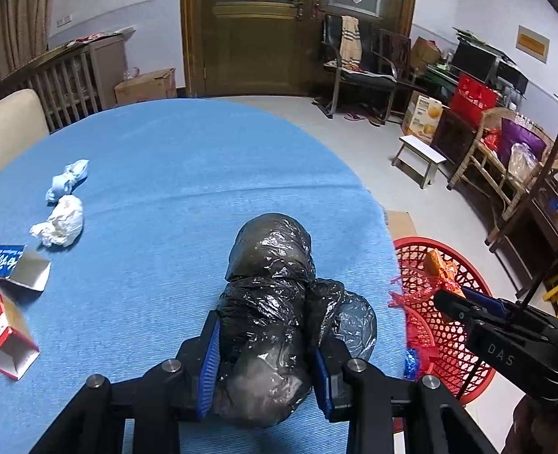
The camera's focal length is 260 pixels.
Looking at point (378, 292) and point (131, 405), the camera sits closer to point (131, 405).
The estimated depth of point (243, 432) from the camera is 126 millimeters.
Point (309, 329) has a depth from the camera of 99 millimeters.
